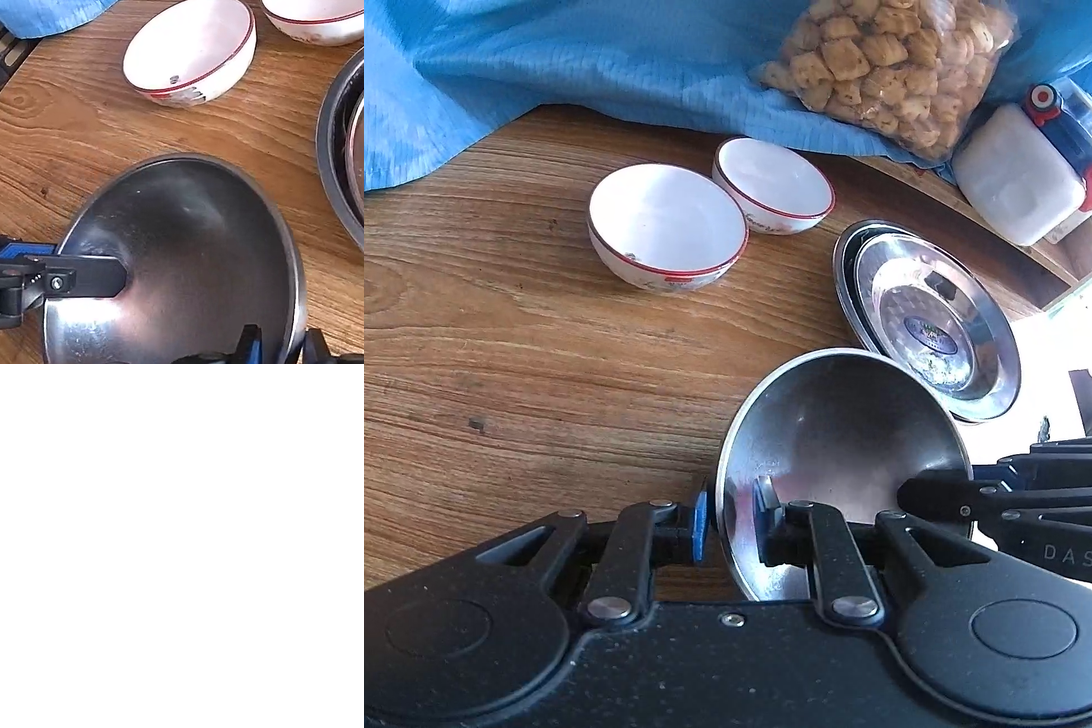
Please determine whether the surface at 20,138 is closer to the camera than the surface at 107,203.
No

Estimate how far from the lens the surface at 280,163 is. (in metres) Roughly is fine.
0.23 m

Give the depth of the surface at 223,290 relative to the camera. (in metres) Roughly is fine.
0.16 m

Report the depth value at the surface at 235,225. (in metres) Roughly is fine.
0.16 m

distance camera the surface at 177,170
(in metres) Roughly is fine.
0.17 m

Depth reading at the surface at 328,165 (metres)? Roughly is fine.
0.19 m

